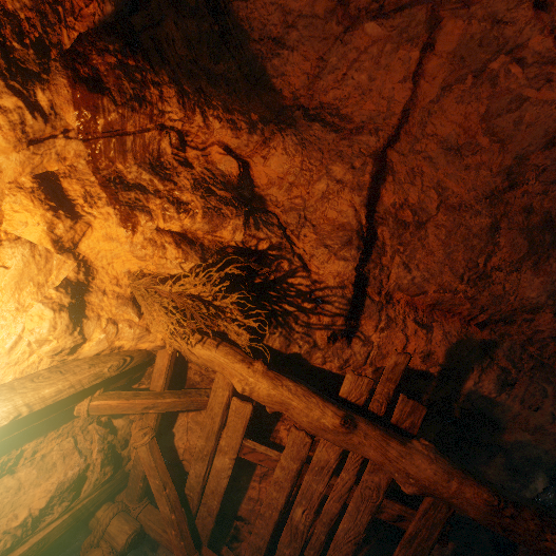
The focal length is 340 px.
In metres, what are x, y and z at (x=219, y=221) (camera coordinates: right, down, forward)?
(-0.55, -0.54, 3.23)

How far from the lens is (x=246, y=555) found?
385cm

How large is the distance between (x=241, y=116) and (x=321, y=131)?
78 centimetres

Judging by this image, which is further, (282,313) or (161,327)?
(282,313)

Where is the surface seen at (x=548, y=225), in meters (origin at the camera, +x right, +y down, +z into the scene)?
(2.40, -0.46, 3.03)

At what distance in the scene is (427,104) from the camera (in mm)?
3124

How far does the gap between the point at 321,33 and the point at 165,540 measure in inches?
232

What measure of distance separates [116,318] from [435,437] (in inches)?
141

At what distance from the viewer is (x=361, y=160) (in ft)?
10.5

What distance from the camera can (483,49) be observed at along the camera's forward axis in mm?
2886

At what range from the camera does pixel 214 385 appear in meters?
3.75

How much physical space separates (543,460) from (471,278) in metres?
1.94

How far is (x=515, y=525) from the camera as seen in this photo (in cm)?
246

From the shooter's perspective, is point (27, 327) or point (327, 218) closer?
point (27, 327)

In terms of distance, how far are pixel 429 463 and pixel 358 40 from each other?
3.74 metres

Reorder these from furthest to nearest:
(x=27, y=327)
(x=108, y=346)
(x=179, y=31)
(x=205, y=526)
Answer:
1. (x=205, y=526)
2. (x=108, y=346)
3. (x=179, y=31)
4. (x=27, y=327)

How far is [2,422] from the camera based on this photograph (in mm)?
2438

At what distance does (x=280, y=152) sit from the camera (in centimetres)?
322

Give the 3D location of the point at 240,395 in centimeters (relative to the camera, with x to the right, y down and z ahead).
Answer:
(-47, 146, 415)

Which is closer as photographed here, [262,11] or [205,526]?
[262,11]

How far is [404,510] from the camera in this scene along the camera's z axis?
314cm

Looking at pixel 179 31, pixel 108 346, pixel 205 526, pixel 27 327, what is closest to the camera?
pixel 27 327

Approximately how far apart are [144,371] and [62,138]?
2646mm
